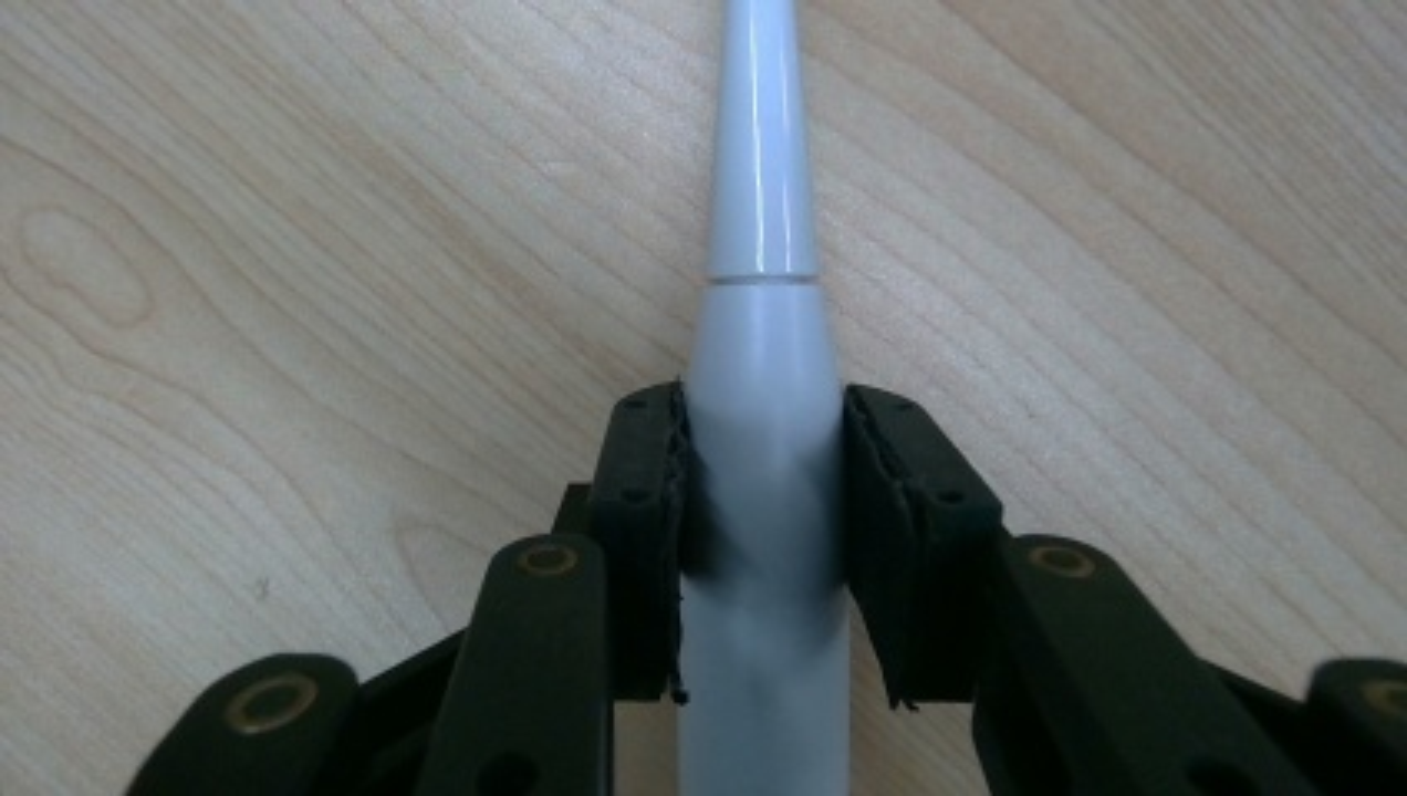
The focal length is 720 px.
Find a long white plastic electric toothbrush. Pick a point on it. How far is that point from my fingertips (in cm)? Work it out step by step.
Where the fingertips would meet: pixel (759, 439), depth ~ 11.2 cm
Long white plastic electric toothbrush: pixel (764, 721), depth ~ 8.6 cm
Forward = object depth - fingertip depth = 8.6 - 11.2 = -2.6 cm
Right of the fingertips ~ -0.1 cm
Down from the fingertips ~ 3.2 cm
Distance = sqrt(forward**2 + right**2 + down**2) = sqrt((-2.6)**2 + (-0.1)**2 + 3.2**2) = 4.1 cm
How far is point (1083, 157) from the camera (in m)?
0.11
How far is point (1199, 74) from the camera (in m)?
0.11
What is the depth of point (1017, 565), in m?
0.07
